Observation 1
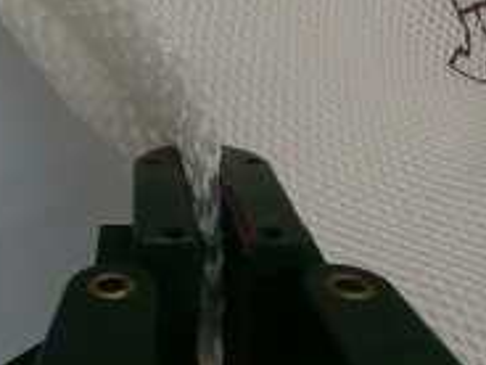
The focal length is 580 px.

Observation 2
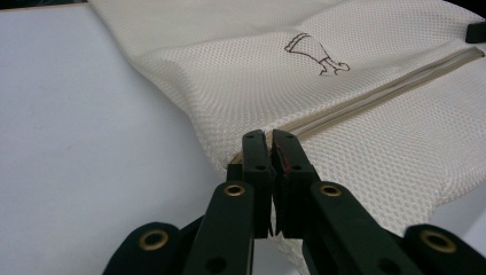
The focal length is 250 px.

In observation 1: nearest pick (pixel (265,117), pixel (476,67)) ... pixel (265,117)
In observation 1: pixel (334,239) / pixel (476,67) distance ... 4.0 inches
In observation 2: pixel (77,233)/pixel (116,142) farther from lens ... pixel (116,142)
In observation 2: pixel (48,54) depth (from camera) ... 9.8 inches
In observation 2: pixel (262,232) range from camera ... 3.2 inches
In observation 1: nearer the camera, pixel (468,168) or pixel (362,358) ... pixel (362,358)
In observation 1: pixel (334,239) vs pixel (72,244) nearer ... pixel (72,244)
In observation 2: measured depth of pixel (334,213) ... 2.4 inches
